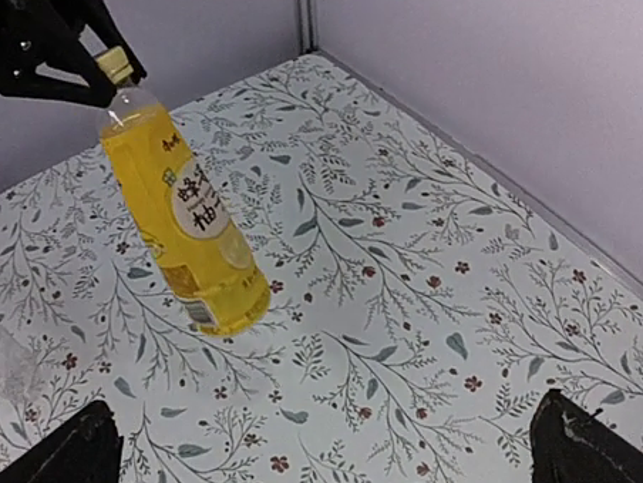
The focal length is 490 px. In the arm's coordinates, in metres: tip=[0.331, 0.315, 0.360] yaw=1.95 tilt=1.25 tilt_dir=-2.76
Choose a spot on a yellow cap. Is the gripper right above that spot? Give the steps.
Yellow cap: at (115, 67)
Spot straight below the gripper: below the picture
Error right in the picture ≈ -0.118 m
Error up in the picture ≈ 0.207 m
Picture right, in the arm's axes = (cos(yaw), sin(yaw)) = (cos(1.95), sin(1.95)) = (-0.370, 0.929)
Picture up, in the arm's axes = (-sin(yaw), cos(yaw)) = (-0.929, -0.370)
Move = error right × picture right + error up × picture up = -0.118 × (-0.370, 0.929) + 0.207 × (-0.929, -0.370) = (-0.149, -0.186) m
Goal = tip + move = (0.331, 0.315) + (-0.149, -0.186) = (0.182, 0.129) m
Distance to move = √((-0.149)² + (-0.186)²) = 0.238 m
Lined up (within 0.02 m)? 0.238 ≥ 0.02, so no
